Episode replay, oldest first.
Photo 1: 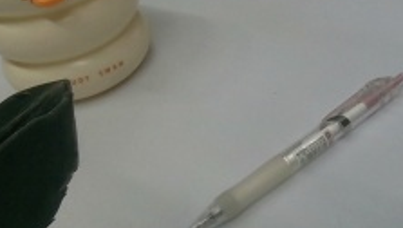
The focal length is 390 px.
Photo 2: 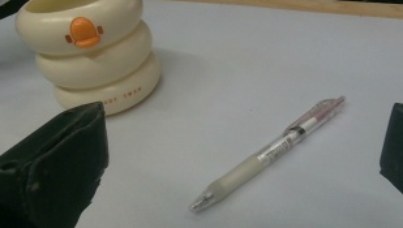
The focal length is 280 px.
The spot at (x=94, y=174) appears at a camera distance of 8cm.
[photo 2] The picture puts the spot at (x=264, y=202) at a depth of 18cm.
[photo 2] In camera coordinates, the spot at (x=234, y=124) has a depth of 23cm.
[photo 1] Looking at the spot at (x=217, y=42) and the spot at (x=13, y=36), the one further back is the spot at (x=217, y=42).
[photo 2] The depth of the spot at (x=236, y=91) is 26cm.
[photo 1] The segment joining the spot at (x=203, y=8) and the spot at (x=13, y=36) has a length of 16cm.
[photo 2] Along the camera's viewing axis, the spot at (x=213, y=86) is 28cm out.
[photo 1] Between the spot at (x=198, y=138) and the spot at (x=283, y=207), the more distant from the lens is the spot at (x=198, y=138).
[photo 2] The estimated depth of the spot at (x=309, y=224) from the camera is 16cm.
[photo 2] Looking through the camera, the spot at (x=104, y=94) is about 24cm away.
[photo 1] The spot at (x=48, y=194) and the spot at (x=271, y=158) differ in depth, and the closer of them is the spot at (x=48, y=194).
